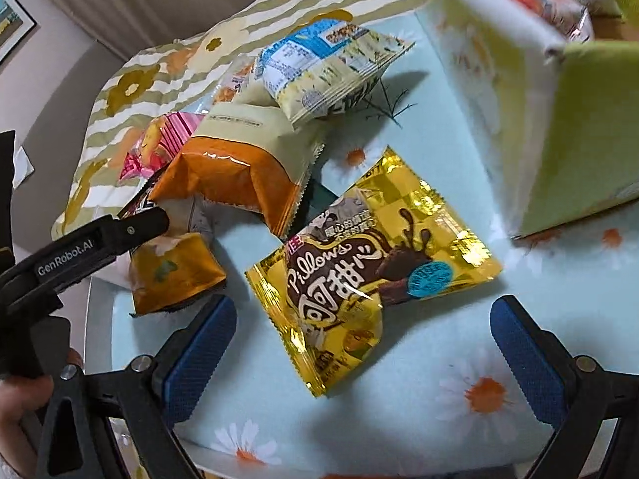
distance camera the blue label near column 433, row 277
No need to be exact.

about 5 in

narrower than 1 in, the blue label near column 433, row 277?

yes

